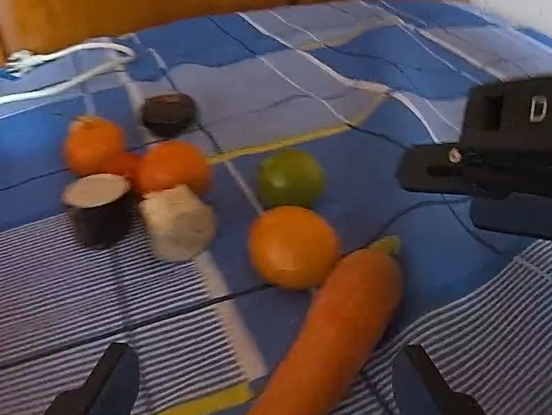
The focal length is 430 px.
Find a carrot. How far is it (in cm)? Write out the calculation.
Location: (352, 309)
Edge pixels: (291, 346), (349, 386)
Size in the image = √((349 − 291)² + (386 − 346)²) = 70 px
Real size ≈ 2.4 cm
Distance from the camera = focal length × real size / size in the image = 430 × 2.4 / 70 = 14.7 cm
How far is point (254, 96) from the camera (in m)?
0.333
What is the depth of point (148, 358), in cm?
16.3
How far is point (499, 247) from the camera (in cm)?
19.1
